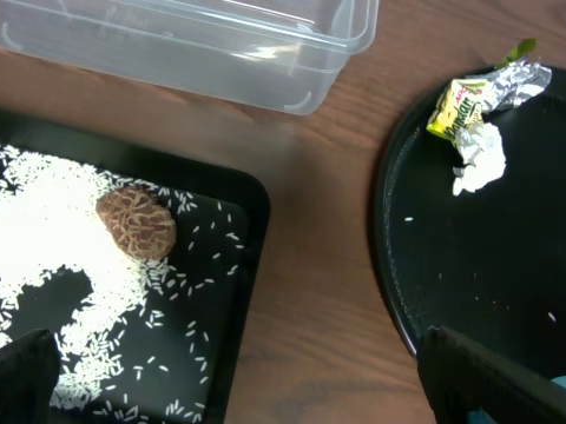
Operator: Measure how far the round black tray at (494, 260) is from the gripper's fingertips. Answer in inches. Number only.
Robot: 11.9
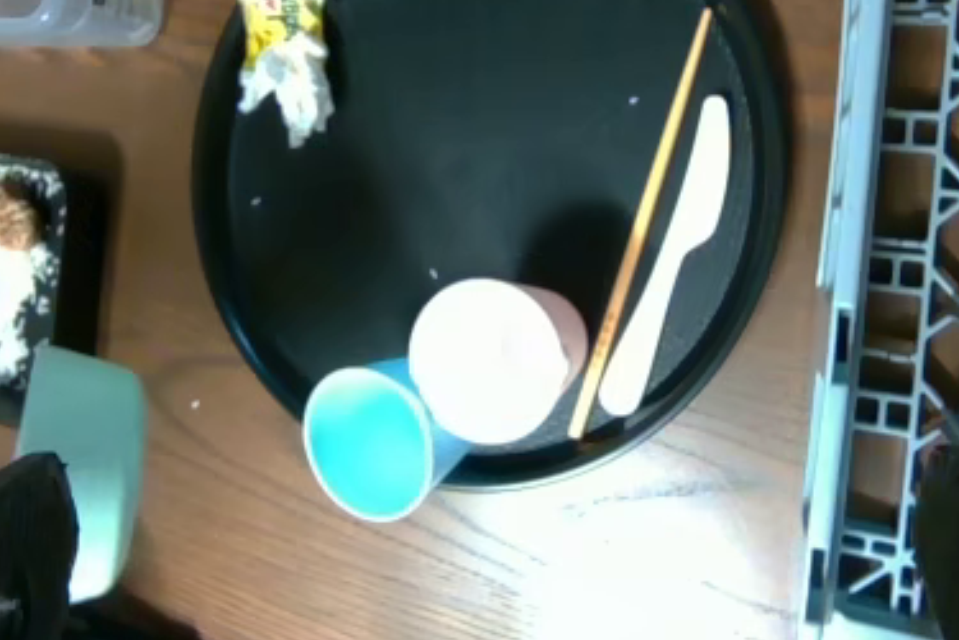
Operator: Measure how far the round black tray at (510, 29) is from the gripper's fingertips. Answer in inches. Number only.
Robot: 16.0
